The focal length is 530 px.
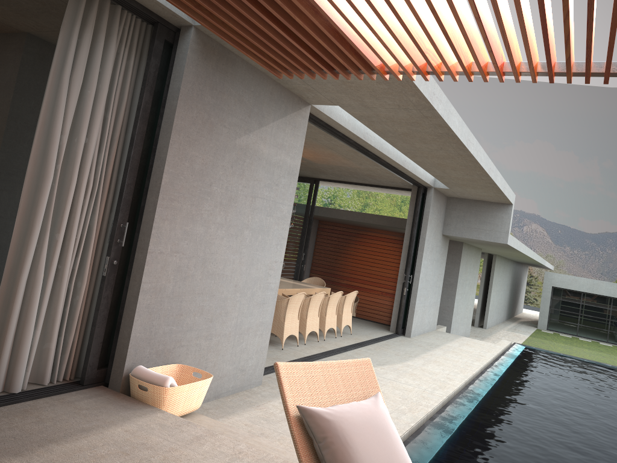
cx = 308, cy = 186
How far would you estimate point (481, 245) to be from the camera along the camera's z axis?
15462 millimetres

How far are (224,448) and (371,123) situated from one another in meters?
4.35

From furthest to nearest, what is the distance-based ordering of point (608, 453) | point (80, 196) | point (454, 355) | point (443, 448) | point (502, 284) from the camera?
point (502, 284) > point (454, 355) > point (608, 453) > point (443, 448) > point (80, 196)

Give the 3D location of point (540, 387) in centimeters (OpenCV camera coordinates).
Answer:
(371, 322, 854)

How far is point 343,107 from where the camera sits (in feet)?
20.2

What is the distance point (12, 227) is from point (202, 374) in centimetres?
261

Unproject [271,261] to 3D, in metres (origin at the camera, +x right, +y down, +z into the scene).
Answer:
(-0.41, 0.83, 5.90)

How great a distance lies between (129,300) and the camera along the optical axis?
4.20 m

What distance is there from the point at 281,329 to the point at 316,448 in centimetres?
576

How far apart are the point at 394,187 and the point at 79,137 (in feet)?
31.6

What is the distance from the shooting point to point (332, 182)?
557 inches

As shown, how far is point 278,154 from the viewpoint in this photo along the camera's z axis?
577 cm

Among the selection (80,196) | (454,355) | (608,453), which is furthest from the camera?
(454,355)

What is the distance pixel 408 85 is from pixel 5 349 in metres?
3.87

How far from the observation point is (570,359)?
1242 centimetres

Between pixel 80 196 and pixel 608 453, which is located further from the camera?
pixel 608 453

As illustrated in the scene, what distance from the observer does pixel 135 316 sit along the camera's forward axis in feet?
13.6

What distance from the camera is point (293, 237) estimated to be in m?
13.9

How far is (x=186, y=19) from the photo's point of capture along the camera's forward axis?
4292 mm

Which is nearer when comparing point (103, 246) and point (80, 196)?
point (80, 196)

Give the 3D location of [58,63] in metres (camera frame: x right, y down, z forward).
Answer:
(-1.81, -0.89, 3.86)

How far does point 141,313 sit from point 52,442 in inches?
48.4

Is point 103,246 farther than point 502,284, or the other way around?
point 502,284
